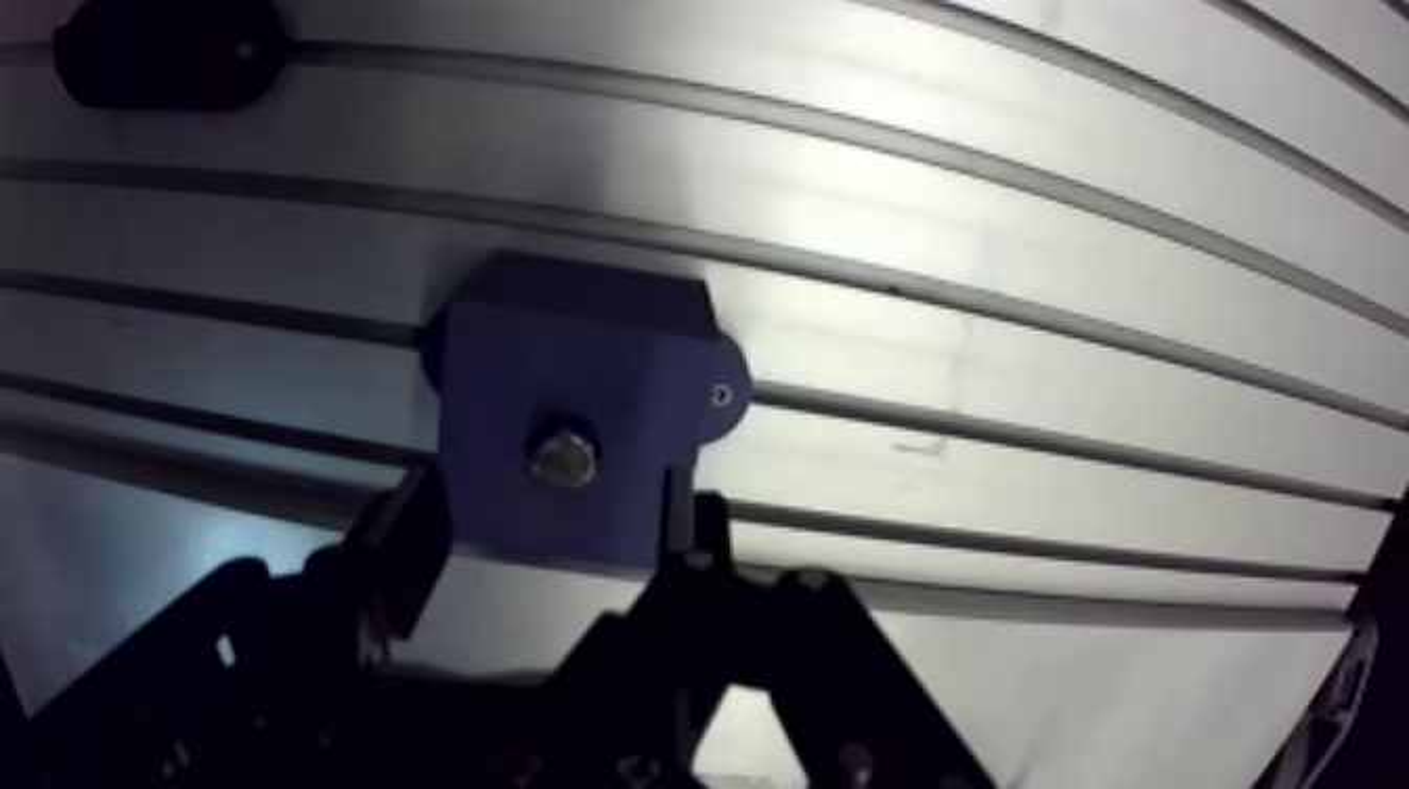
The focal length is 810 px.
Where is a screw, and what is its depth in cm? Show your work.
Pixel: (565, 454)
Opposite edges: (535, 451), (594, 466)
Span in the image = √((594 - 535)² + (466 - 451)²) = 61 px
Actual span ≈ 1.6 cm
Distance from the camera = focal length · actual span / span in the image = 810 · 1.6 / 61 = 21.2 cm
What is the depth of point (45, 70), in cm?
22.5
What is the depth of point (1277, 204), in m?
0.270
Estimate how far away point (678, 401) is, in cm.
21.8
